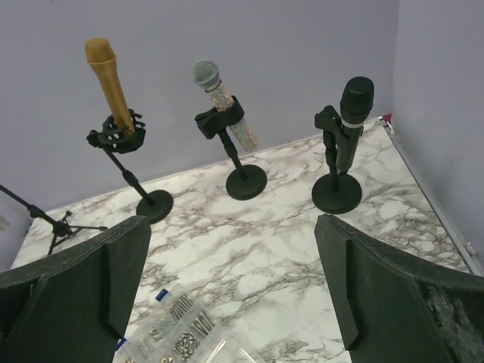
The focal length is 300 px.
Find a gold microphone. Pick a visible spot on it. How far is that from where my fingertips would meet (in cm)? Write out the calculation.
Where the fingertips would meet: pixel (231, 222), depth ≈ 14.9 cm
Gold microphone: pixel (101, 57), depth ≈ 50.5 cm
Ahead = object depth - fingertip depth = 50.5 - 14.9 = 35.6 cm
Right of the fingertips ≈ -23.8 cm
Down from the fingertips ≈ -23.6 cm
Straight-line distance = √(ahead² + right² + down²) = √(35.6² + (-23.8)² + (-23.6)²) = 48.9 cm
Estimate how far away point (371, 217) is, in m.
0.619
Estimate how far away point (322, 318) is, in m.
0.528
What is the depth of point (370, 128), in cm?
77.4
